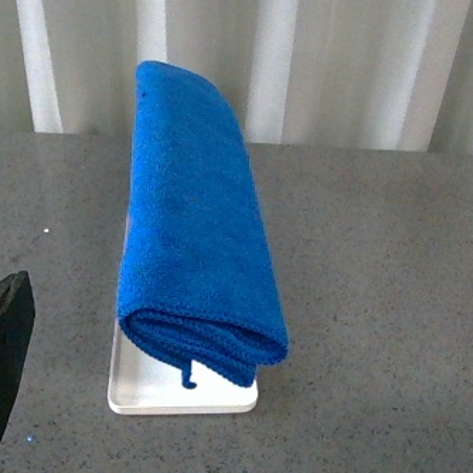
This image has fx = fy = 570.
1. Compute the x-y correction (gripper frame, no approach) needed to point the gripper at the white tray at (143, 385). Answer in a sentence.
In the gripper's own frame, pointing the fingers straight at the white tray at (143, 385) calls for a shift of 5.3 cm left and 26.2 cm down.
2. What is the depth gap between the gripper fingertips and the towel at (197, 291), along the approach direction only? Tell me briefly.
Estimated 16.3 cm.
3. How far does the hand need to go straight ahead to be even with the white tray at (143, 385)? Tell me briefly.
About 19.9 cm along the axis.
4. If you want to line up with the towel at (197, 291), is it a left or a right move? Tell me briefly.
Going by the photo, left.
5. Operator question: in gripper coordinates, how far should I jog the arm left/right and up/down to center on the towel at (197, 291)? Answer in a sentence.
The in-plane displacement from the gripper axis to the towel at (197, 291) amounts to 1.3 cm left and 14.2 cm down.
